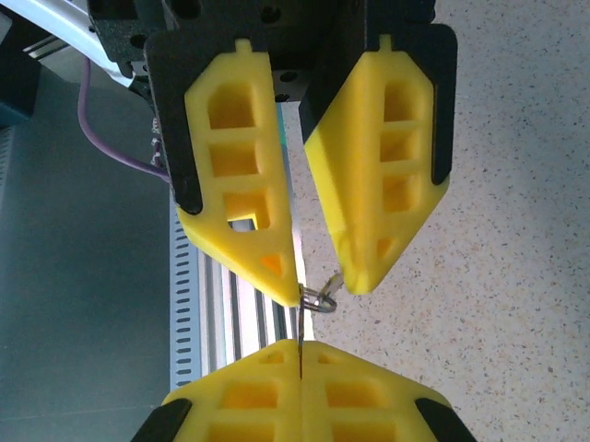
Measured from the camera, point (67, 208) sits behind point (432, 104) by 415 mm.
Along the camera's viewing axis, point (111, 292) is 441 mm out.
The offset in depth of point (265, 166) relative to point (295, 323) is -266 mm.
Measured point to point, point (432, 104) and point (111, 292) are 453 mm apart.
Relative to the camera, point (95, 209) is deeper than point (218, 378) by 417 mm.
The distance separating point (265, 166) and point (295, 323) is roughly 290 mm.
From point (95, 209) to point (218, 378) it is 493 mm.
